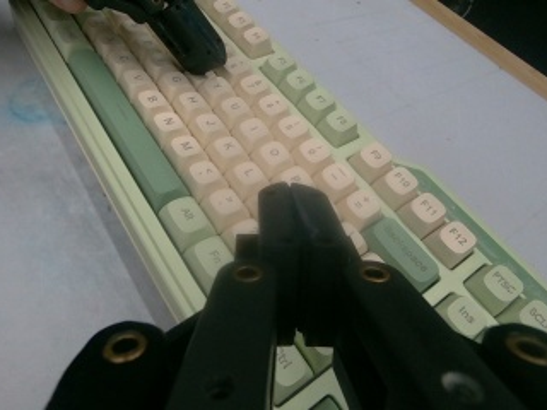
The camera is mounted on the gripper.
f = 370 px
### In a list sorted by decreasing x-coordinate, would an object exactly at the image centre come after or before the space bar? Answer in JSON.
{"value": "before"}

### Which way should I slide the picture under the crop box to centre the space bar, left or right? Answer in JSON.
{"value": "right"}

